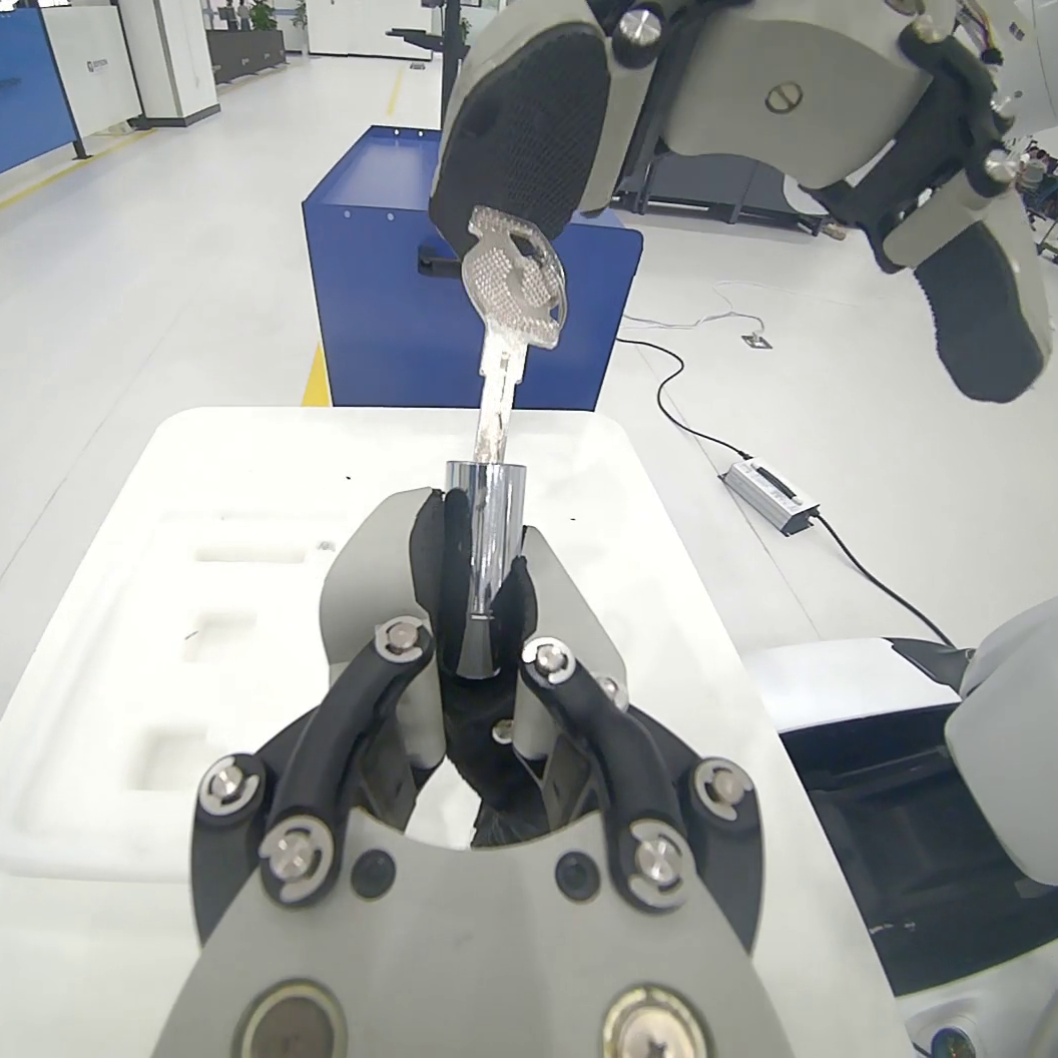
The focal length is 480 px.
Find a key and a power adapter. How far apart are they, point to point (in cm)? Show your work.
Key: at (514, 292), depth ≈ 12.0 cm
Power adapter: at (750, 479), depth ≈ 151.0 cm
Offset in the image plane ≈ 86.1 cm
Depth offset = 151.0 − 12.0 = 139.0 cm
Straight-line distance = √(offset in the image plane² + depth offset²) = √(86.1² + 139.0²) = 163.5 cm
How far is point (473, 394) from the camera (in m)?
0.705
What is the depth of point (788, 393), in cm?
205.4
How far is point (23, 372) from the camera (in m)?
1.654
